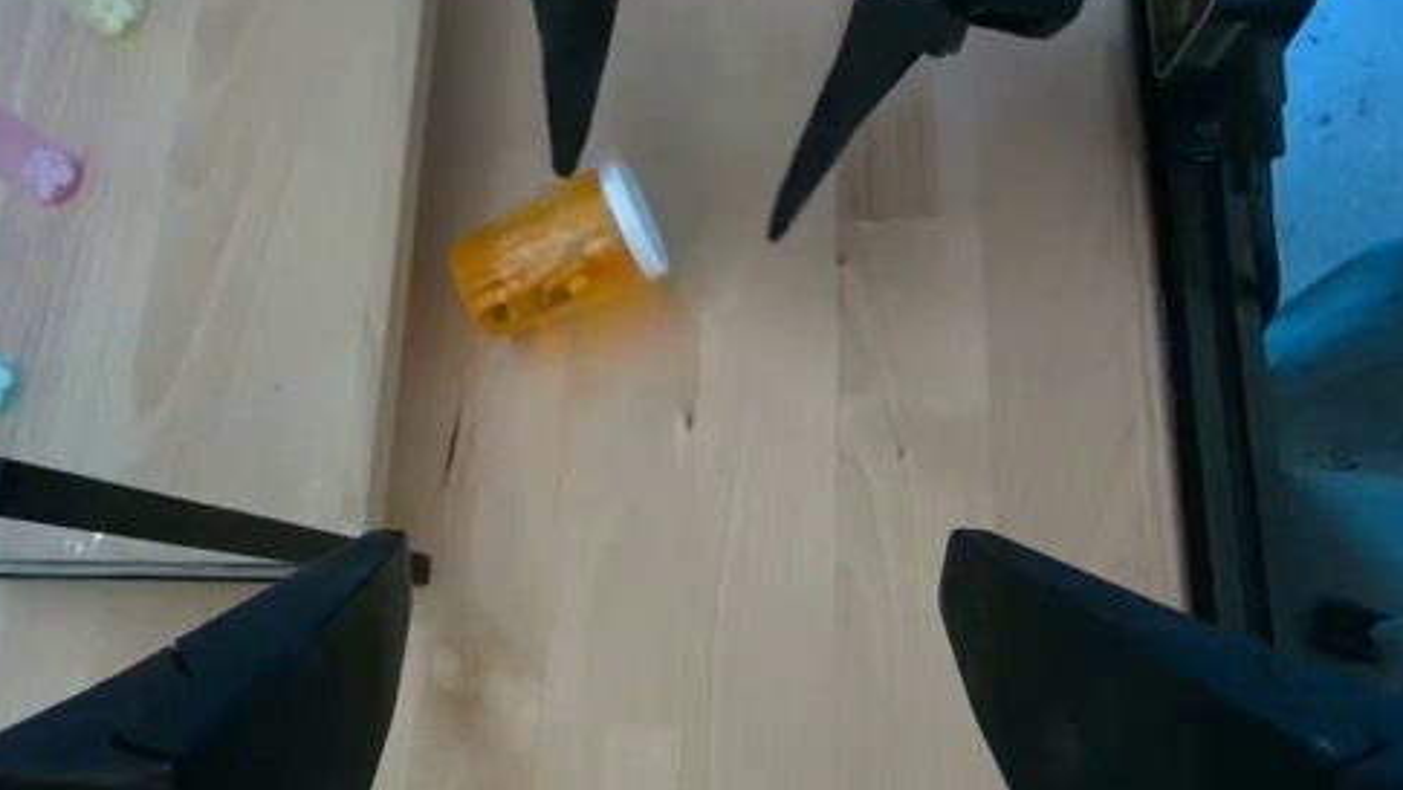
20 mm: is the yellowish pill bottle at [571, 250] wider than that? yes
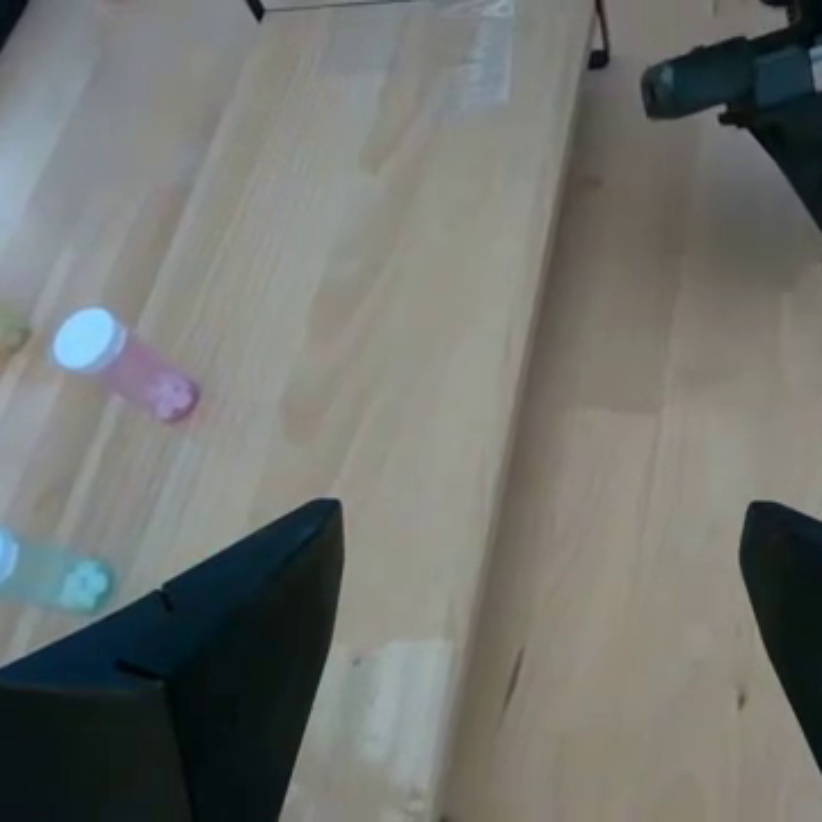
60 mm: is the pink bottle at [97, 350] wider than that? no
